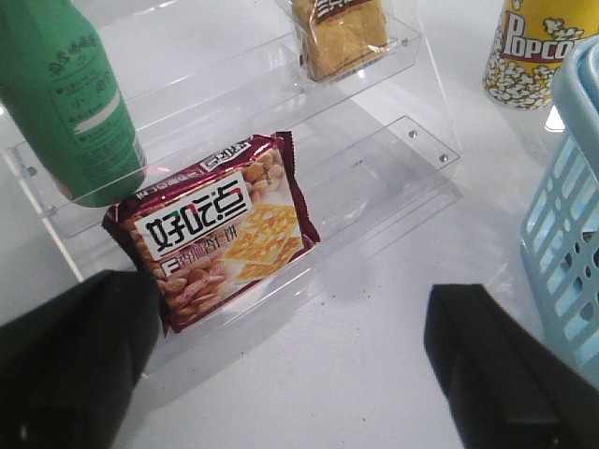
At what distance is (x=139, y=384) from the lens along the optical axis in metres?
0.360

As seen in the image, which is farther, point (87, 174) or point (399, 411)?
point (399, 411)

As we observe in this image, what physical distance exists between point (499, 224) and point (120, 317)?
1.395ft

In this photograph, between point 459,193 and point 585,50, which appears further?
point 459,193

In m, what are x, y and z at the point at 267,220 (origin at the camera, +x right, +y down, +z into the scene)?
(-0.026, 0.013, 0.363)

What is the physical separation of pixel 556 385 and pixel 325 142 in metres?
0.457

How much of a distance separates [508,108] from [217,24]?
412mm

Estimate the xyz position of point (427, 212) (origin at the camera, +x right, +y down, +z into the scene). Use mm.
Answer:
(127, 9, 458)

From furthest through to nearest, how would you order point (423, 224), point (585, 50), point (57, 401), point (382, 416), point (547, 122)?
point (547, 122) → point (423, 224) → point (382, 416) → point (585, 50) → point (57, 401)

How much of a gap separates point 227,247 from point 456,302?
26.8 cm

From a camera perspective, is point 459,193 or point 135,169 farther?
point 459,193

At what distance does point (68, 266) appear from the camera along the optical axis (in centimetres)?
42.8

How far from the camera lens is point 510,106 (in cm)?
54.6

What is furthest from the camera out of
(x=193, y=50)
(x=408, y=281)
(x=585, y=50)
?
(x=193, y=50)

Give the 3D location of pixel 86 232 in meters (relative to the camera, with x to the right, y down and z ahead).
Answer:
(-0.208, 0.028, 0.450)

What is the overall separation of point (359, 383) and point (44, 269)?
0.300m

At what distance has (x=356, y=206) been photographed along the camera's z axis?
0.464m

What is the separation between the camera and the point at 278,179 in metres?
0.352

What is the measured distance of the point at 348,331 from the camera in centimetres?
38.3

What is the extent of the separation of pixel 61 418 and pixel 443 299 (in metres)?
0.074

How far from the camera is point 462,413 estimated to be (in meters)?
0.086

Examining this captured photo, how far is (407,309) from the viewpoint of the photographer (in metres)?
0.395

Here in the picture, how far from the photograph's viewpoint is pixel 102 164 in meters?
0.309
